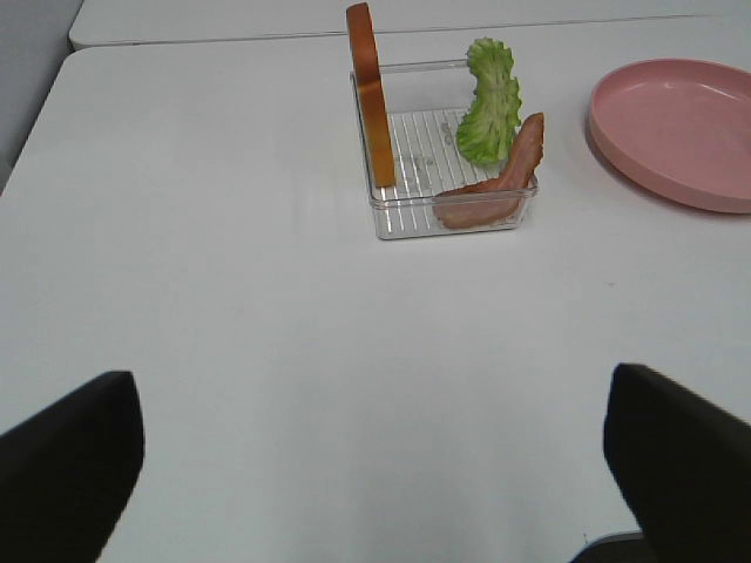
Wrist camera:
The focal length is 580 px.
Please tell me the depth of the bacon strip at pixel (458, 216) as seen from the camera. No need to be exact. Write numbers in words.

forty-seven centimetres

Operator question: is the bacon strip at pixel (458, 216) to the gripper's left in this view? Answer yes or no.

no

